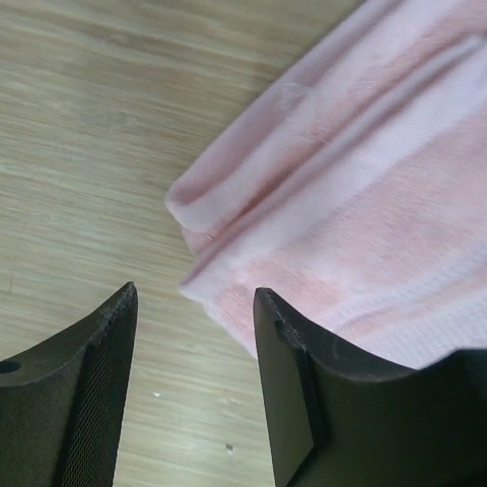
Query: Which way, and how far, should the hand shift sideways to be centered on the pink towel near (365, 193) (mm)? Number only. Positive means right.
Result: 75
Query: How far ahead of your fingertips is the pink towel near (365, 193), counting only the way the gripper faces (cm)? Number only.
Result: 5.1
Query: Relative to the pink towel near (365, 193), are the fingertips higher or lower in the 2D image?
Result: lower
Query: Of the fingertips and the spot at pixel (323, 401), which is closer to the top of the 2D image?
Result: the fingertips
